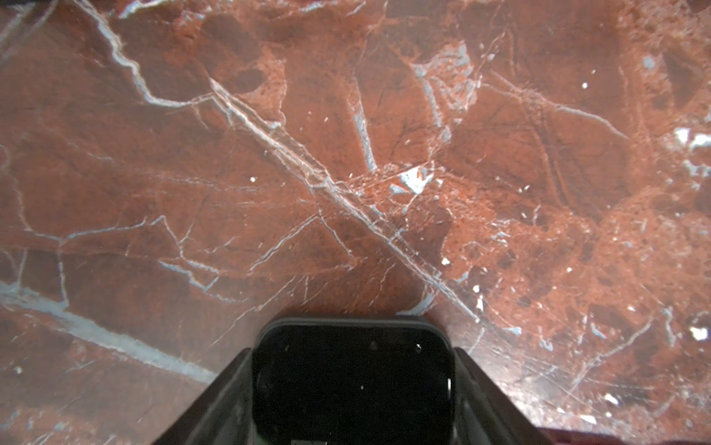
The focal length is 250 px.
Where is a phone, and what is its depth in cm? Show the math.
Pixel: (354, 382)
Opposite edges: (251, 381), (454, 381)
Apparent span = 454 - 251 = 203 px
True span ≈ 7.1 cm
Distance from the camera = focal length · true span / apparent span = 250 · 7.1 / 203 = 8.7 cm
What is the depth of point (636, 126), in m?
0.100
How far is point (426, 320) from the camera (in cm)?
9.8
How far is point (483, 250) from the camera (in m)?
0.099
